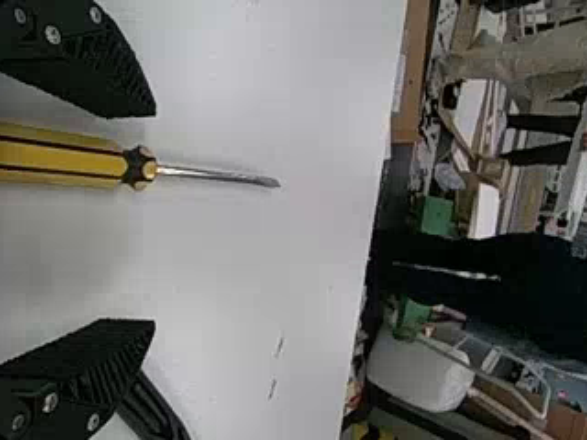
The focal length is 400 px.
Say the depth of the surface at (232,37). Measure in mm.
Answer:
227 millimeters
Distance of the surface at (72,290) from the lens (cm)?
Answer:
18.3 centimeters
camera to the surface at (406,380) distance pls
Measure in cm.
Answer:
219.0 centimeters
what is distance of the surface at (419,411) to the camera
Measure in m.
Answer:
2.462 meters
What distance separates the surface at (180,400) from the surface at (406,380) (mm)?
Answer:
2201 millimeters
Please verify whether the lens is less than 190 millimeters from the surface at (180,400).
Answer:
no
